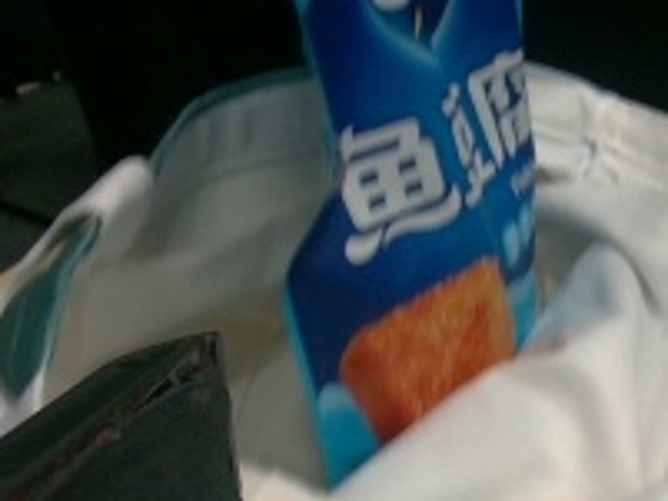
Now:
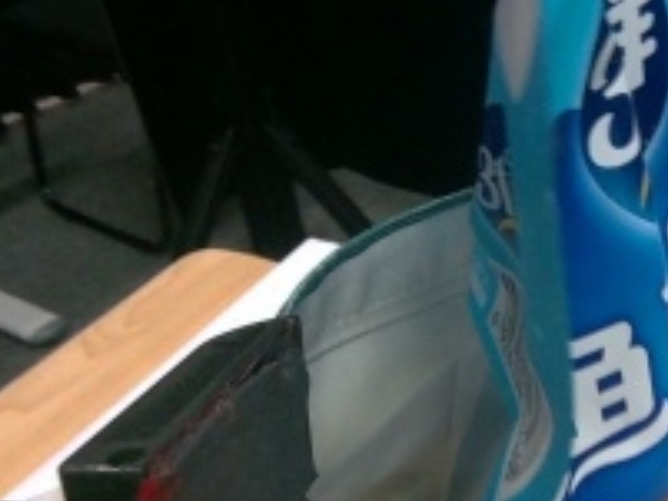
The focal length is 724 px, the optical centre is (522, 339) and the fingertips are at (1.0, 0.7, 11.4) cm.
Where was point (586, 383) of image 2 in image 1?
[389, 165]
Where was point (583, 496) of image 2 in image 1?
[395, 249]
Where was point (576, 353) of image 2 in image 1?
[373, 139]
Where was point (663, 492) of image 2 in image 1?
[461, 260]
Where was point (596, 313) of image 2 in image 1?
[385, 110]
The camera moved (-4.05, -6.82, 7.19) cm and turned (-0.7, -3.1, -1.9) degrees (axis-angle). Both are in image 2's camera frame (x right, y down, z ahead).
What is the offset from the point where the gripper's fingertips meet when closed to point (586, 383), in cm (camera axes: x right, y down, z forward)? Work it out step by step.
In image 1: (389, 165)
Lens distortion: small
With the camera's turn undone = (389, 165) rotated by (0.7, 3.1, 1.9) degrees = (435, 153)
Parallax in y = 153 - 383 = -230 px
Pixels from centre = 153 - 339 = -186 px
Depth = (focal length × move down - pixels from centre × move ahead) / parallax = (724 × (-6.82) - (-186) × 7.19) / (-230) = (-4937.68 - (-1337.34)) / (-230) = -3600.34 / (-230) = 15.7 cm
Right of the camera = (x - centre x) × depth / focal length = (586 - 522) × 15.7 / 724 = 1.4 cm
Down from the camera = (y - centre y) × depth / focal length = (383 - 339) × 15.7 / 724 = 1.0 cm
Offset = (right, down, depth) - fingertips = (1.4, 1.0, 15.7) - (1.0, 0.7, 11.4) = (0.4, 0.3, 4.3) cm
Is that point where the fingertips would close? no
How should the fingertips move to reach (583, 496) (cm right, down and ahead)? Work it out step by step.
In image 1: (395, 249)
Lens distortion: small
With the camera's turn undone = (395, 249) rotated by (0.7, 3.1, 1.9) degrees = (438, 237)
Parallax in y = 237 - 496 = -259 px
Pixels from centre = 237 - 339 = -102 px
Depth = (focal length × move down - pixels from centre × move ahead) / parallax = (724 × (-6.82) - (-102) × 7.19) / (-259) = (-4937.68 - (-733.38)) / (-259) = -4204.3 / (-259) = 16.2 cm
Right of the camera = (x - centre x) × depth / focal length = (583 - 522) × 16.2 / 724 = 1.4 cm
Down from the camera = (y - centre y) × depth / focal length = (496 - 339) × 16.2 / 724 = 3.5 cm
Offset = (right, down, depth) - fingertips = (1.4, 3.5, 16.2) - (1.0, 0.7, 11.4) = (0.4, 2.8, 4.8) cm
Is that point where the fingertips would close? no
